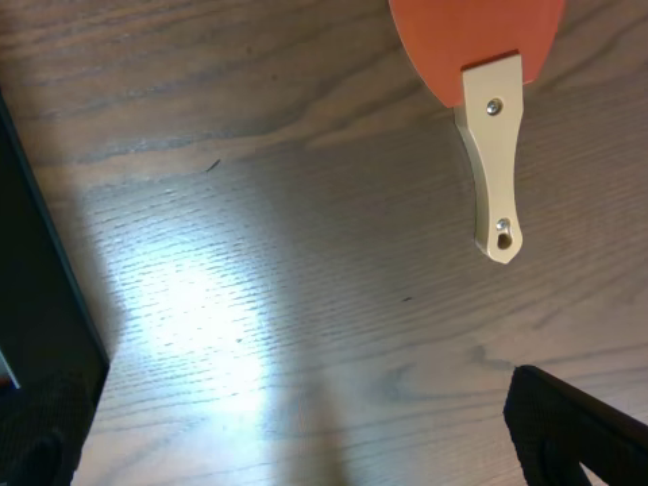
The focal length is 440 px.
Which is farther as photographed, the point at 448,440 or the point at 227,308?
the point at 448,440

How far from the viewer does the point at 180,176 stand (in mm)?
246

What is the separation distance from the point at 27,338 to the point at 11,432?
16.0cm

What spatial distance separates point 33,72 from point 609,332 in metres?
0.438

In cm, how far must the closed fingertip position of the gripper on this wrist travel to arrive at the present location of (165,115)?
18.8

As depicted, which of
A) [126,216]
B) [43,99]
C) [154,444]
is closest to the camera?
[43,99]

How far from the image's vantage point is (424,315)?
324 millimetres

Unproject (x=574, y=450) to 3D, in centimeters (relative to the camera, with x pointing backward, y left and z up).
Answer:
(-7.6, -4.2, -3.5)

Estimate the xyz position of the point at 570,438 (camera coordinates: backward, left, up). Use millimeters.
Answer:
(-77, -42, -33)

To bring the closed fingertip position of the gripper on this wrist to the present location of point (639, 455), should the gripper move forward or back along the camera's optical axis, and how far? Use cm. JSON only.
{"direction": "back", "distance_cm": 3.0}

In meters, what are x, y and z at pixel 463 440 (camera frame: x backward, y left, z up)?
(-0.391, -0.122, -0.173)

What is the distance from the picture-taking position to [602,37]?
0.263 m

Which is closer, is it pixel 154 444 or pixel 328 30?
pixel 328 30

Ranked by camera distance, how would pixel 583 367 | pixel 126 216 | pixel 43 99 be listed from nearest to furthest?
pixel 43 99, pixel 126 216, pixel 583 367

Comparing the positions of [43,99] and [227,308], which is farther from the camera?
[227,308]

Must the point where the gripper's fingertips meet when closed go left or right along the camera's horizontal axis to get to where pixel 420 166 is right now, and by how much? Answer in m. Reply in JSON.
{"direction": "right", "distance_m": 0.066}

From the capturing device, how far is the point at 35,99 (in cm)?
21.4

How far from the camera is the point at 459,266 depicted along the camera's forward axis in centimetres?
31.2

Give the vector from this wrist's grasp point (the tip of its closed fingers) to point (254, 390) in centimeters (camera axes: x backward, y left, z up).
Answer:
(-22.7, 4.5, -7.5)

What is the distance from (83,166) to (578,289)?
351mm

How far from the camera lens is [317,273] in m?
0.291

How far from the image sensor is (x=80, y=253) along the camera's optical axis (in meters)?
0.252

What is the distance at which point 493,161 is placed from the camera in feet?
0.868

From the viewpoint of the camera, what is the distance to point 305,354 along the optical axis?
31.7cm

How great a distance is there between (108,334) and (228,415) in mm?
110

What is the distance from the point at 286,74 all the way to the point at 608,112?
0.671 feet

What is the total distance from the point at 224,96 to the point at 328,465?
12.02 inches
